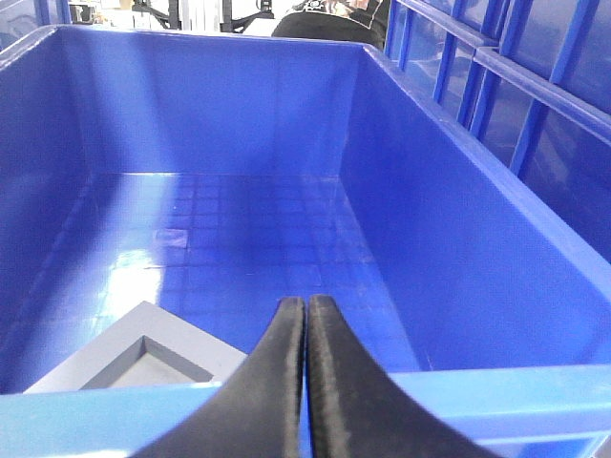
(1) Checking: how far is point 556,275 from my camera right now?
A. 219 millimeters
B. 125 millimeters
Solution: A. 219 millimeters
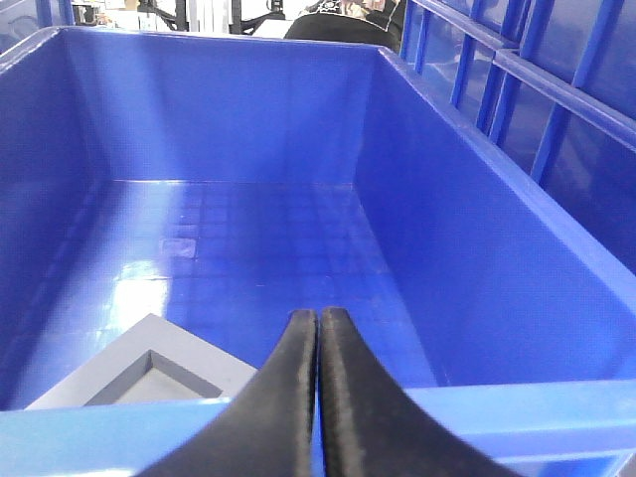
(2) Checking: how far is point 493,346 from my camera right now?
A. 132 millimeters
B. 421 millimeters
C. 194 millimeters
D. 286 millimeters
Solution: D. 286 millimeters
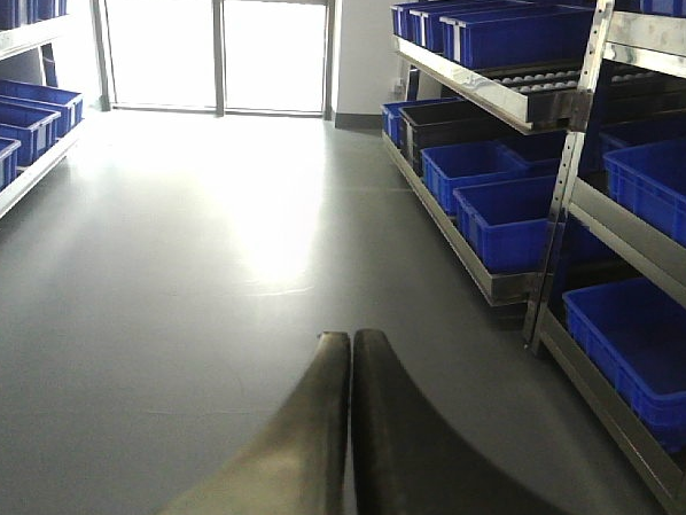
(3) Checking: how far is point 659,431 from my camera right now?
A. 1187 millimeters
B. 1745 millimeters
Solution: A. 1187 millimeters
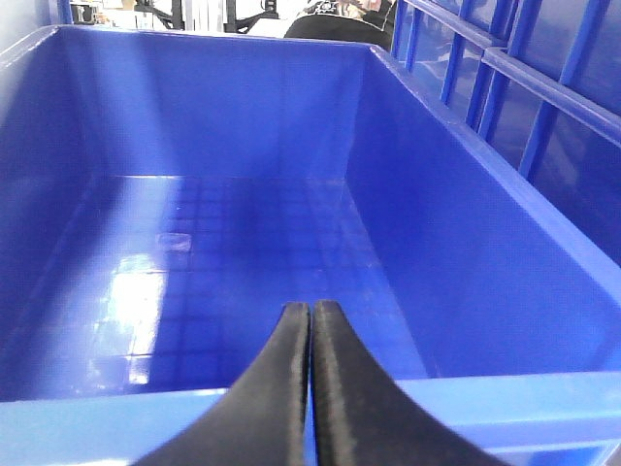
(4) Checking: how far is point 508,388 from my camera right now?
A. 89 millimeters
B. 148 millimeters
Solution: B. 148 millimeters
